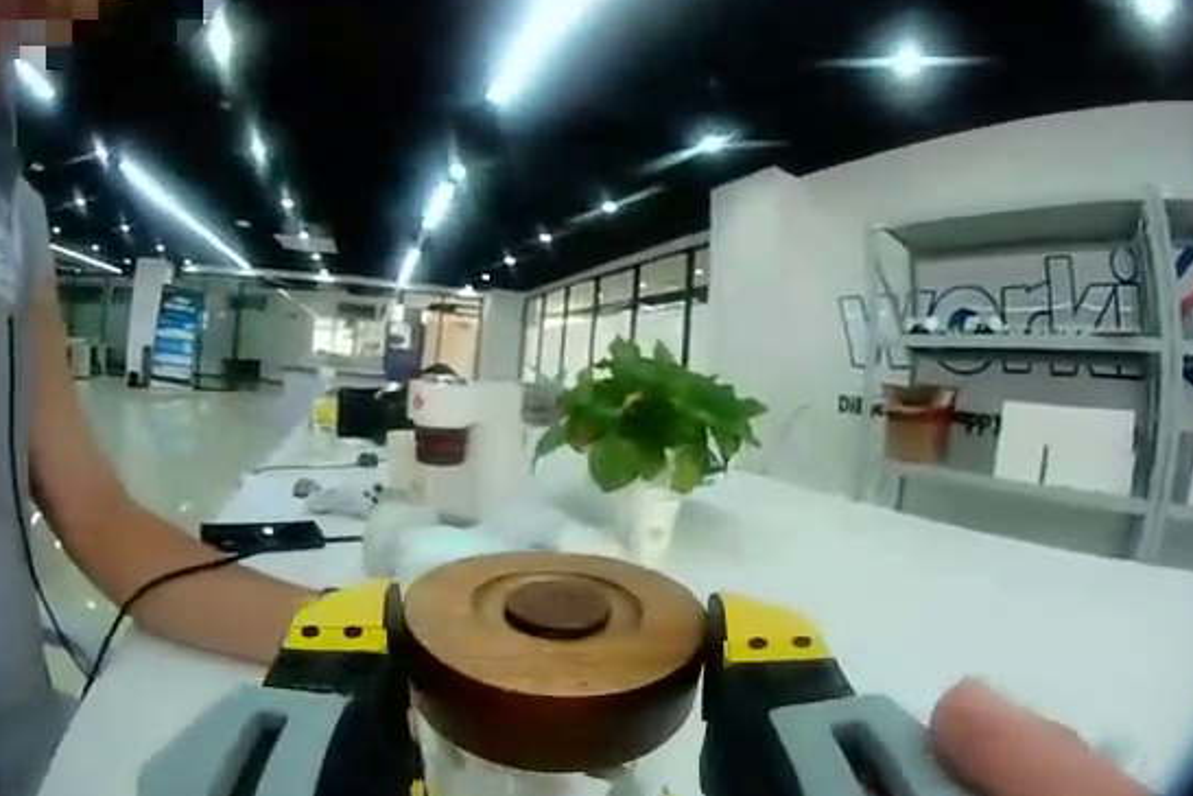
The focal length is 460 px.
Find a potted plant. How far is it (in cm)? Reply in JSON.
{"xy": [656, 427], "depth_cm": 69.5}
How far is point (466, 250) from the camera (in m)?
5.627
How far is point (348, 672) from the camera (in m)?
0.063
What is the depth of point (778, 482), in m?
1.088
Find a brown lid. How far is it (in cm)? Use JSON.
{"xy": [556, 661], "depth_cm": 8.0}
